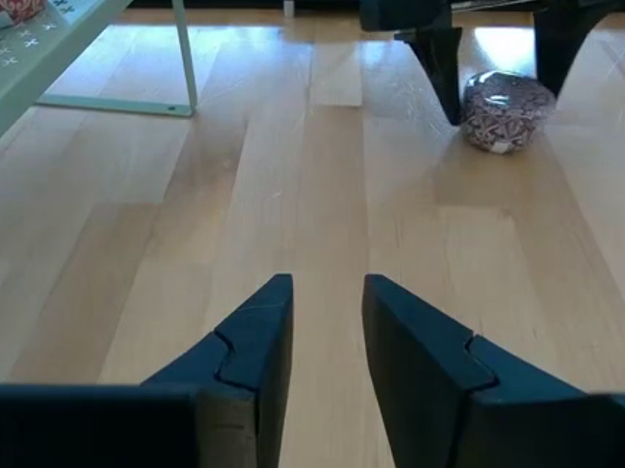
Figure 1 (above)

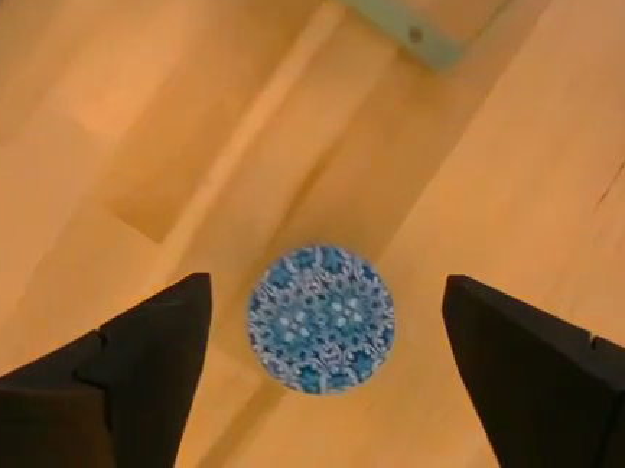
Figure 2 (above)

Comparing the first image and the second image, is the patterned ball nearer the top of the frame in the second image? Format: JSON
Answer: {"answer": "no"}
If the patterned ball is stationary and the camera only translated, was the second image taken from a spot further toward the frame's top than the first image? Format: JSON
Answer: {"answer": "yes"}
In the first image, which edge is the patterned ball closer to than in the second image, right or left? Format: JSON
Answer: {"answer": "right"}
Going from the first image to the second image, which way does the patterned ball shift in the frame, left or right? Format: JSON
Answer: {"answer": "left"}
